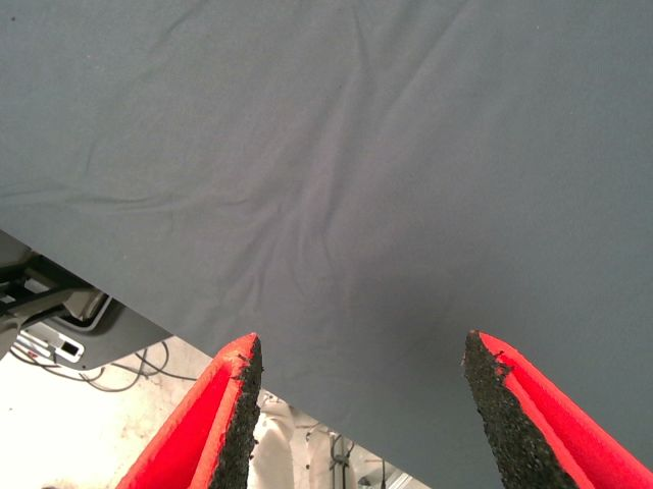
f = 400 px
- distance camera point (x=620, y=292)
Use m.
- Its depth is about 0.34m.
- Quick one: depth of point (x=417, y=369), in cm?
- The depth is 36cm.
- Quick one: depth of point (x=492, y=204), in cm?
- Looks like 31cm.
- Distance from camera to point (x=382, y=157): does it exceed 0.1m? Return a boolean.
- True
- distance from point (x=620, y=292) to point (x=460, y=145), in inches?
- It's about 8in.
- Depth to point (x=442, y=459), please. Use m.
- About 0.38m.
